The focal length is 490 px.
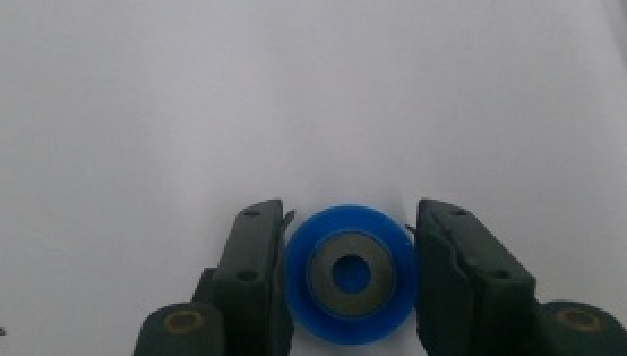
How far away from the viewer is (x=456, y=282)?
74mm

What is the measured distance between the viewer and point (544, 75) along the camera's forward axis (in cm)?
12.0

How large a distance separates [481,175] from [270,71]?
56mm

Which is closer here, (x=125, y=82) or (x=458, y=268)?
(x=458, y=268)

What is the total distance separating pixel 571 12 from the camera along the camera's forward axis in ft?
0.40

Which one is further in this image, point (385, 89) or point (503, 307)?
point (385, 89)

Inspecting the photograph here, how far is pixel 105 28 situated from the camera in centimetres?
12.1

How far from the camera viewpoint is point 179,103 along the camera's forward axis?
118 mm

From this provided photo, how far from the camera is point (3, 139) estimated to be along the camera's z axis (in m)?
0.12

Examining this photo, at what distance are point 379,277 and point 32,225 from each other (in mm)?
81

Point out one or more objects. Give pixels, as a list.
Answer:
- small blue ring (351, 284)

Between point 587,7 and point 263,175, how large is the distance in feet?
0.29

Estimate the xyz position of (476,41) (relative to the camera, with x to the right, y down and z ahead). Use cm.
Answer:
(3.9, -3.3, 12.1)

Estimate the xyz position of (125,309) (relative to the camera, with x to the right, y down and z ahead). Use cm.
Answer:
(-4.3, 3.0, 11.0)

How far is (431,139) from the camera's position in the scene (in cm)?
11.7

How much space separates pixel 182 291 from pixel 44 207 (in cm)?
3.8

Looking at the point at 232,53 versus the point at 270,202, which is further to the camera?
the point at 232,53

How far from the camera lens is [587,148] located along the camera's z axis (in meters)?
0.12
